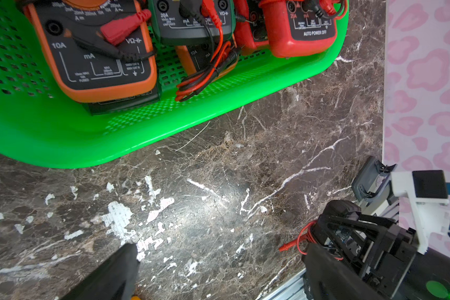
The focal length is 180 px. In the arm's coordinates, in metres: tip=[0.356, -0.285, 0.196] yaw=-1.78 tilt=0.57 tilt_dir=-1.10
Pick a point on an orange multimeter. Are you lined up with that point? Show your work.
Orange multimeter: at (74, 62)
Where the gripper would land: (166, 176)
Offset right in the picture ≈ -0.076 m
Offset up in the picture ≈ 0.109 m
Picture right, in the arm's axes = (cos(yaw), sin(yaw)) = (cos(-1.78), sin(-1.78)) = (-0.208, -0.978)
Picture up, in the arm's axes = (-sin(yaw), cos(yaw)) = (0.978, -0.208)
Move = offset right * picture right + offset up * picture up = -0.076 * (-0.208, -0.978) + 0.109 * (0.978, -0.208) = (0.122, 0.052) m
Goal = tip + move = (0.356, -0.285) + (0.122, 0.052) = (0.478, -0.233) m
Distance to move = sqrt(0.122^2 + 0.052^2) = 0.133 m
Lined up (within 0.02 m)? 0.133 >= 0.02, so no
